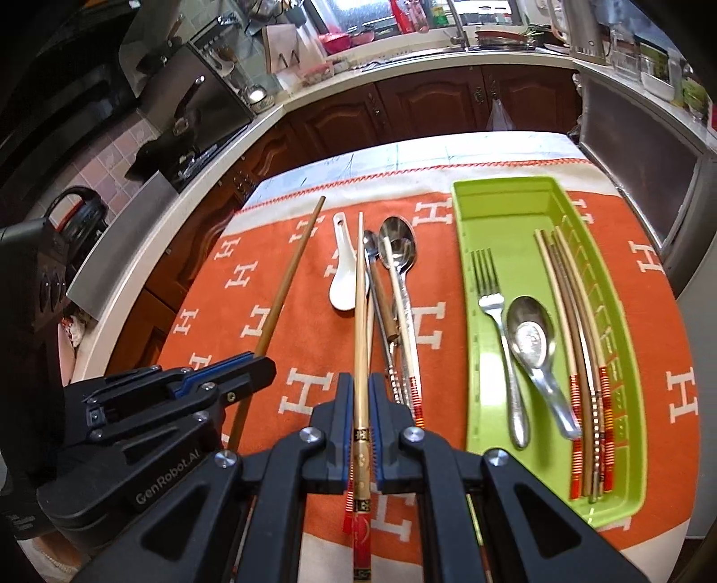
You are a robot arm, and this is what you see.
[request] Point to a fork. (Use "None" if it's out of view.)
[reply] x=493, y=305
[request] Pick the nearer of the spot at x=426, y=224 and the spot at x=248, y=386. Answer in a sentence.
[reply] Comparing the spot at x=426, y=224 with the spot at x=248, y=386, the nearer to the camera is the spot at x=248, y=386.
[request] Can you estimate how far the spot at x=359, y=305 is from the white spoon at x=343, y=287? In centimetres, please. Answer in a sentence. (Use "None" if it's out of view.)
[reply] The white spoon at x=343, y=287 and the spot at x=359, y=305 are 12.6 centimeters apart.
[request] Which is nearer to us in this shot, the pale chopstick at x=360, y=305 or the spot at x=277, y=136? Answer in a sentence. (Use "None" if it's out of view.)
[reply] Measured from the camera, the closer of the pale chopstick at x=360, y=305 and the spot at x=277, y=136 is the pale chopstick at x=360, y=305.
[request] Depth to the metal spoon at x=533, y=337, please. In centimetres, please. Answer in a sentence. (Use "None" if it's out of view.)
[reply] In camera coordinates, the metal spoon at x=533, y=337 has a depth of 17.6 centimeters.
